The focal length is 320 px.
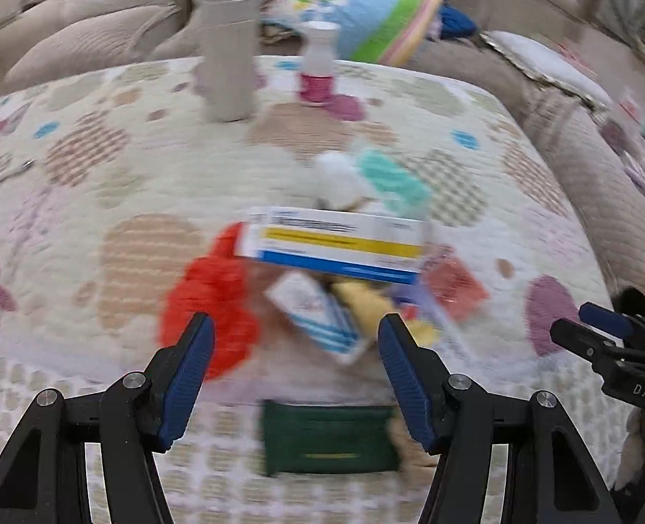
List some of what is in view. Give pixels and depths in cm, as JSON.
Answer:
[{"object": "small pink-labelled bottle", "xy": [319, 66], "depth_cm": 32.7}, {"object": "yellow wrapper", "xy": [368, 304], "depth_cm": 19.7}, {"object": "teal wrapper", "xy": [393, 180], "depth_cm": 25.4}, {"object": "orange plastic packet", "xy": [455, 283], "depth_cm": 24.1}, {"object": "red crumpled wrapper", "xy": [208, 298], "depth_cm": 17.3}, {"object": "quilted table cloth", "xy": [43, 195], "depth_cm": 24.2}]

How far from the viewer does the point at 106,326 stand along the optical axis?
196mm

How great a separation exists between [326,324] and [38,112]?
55.3 cm

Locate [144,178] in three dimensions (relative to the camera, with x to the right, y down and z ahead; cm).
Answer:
(-17.6, -8.2, 27.2)

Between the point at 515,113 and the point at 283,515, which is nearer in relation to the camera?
the point at 283,515

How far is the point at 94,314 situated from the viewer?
0.20 m

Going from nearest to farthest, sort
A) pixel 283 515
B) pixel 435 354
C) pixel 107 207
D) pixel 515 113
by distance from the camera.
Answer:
1. pixel 435 354
2. pixel 283 515
3. pixel 107 207
4. pixel 515 113

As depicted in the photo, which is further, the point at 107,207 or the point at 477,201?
the point at 477,201

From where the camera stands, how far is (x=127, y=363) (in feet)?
0.61

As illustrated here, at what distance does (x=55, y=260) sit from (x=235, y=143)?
0.22 metres

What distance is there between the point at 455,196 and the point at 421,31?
34.08 inches

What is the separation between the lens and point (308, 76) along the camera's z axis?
1.100 feet

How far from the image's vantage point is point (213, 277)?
184 mm

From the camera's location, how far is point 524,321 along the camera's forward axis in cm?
25.1

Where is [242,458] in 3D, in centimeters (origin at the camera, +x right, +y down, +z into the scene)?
(-4.7, 12.5, 16.9)

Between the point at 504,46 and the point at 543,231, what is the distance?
1.44 m

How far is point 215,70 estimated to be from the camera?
278 millimetres

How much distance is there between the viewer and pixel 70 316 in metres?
0.19
